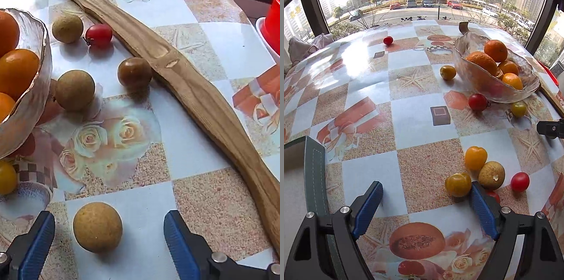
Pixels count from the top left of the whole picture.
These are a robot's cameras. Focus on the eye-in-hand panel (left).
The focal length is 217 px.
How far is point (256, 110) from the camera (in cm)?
12.9
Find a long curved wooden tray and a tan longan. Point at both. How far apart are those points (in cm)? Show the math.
Long curved wooden tray: pixel (212, 118), depth ~ 12.1 cm
Tan longan: pixel (97, 227), depth ~ 10.3 cm
Offset in the image plane ~ 9.2 cm
Depth offset = 12.1 - 10.3 = 1.8 cm
Distance = sqrt(offset in the image plane**2 + depth offset**2) = sqrt(9.2**2 + 1.8**2) = 9.4 cm
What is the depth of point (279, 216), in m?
0.104
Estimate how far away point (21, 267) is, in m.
0.066
